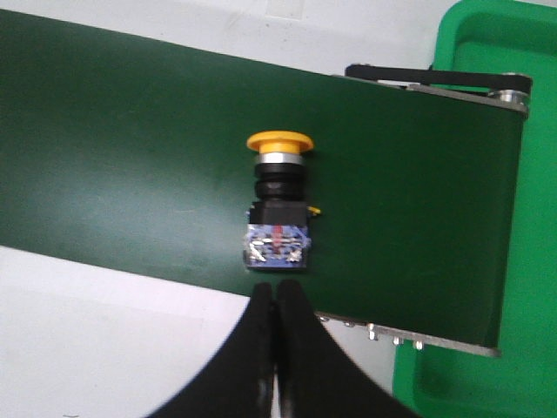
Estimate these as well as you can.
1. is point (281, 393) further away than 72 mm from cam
yes
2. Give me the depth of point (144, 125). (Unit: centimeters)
26.5
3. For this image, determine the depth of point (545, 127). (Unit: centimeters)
34.9
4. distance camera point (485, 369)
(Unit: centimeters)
31.1
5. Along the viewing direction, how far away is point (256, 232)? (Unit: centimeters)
24.1
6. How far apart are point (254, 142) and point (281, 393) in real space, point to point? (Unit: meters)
0.174
